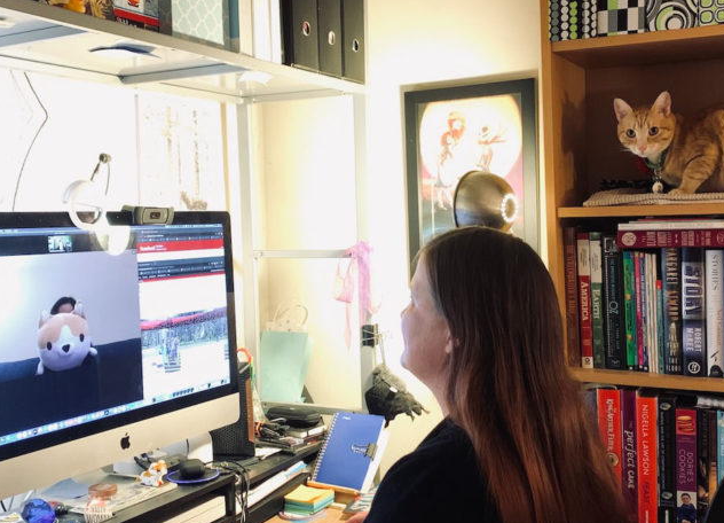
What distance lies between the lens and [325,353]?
2536mm

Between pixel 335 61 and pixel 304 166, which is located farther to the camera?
pixel 304 166

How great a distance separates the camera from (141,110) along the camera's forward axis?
2.07 m

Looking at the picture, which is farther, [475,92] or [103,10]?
[475,92]

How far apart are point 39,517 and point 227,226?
65 cm

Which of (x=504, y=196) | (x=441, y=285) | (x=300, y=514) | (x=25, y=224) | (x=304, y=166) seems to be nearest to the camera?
(x=441, y=285)

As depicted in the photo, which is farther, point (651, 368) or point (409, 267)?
point (409, 267)

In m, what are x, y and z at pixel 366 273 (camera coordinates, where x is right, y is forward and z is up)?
(0.01, 2.22, -0.03)

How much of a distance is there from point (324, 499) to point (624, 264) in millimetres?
809

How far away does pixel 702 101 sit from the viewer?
1.97 meters

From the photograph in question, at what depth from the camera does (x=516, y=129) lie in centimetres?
229

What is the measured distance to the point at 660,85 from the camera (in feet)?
6.62

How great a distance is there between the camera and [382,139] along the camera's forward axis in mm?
2458

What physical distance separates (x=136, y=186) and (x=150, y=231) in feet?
1.84

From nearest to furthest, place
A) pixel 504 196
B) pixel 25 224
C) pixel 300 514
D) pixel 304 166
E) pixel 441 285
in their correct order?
pixel 441 285 → pixel 25 224 → pixel 300 514 → pixel 504 196 → pixel 304 166

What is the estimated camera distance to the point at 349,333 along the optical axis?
241cm

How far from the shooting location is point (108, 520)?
4.60 feet

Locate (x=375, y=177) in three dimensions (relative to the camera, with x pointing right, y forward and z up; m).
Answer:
(0.04, 2.47, 0.24)

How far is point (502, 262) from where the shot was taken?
1108mm

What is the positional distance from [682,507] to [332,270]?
116 centimetres

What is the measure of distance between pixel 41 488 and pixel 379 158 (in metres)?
1.40

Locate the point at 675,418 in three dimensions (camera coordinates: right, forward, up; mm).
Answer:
(648, 1752, -323)

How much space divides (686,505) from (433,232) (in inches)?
39.1
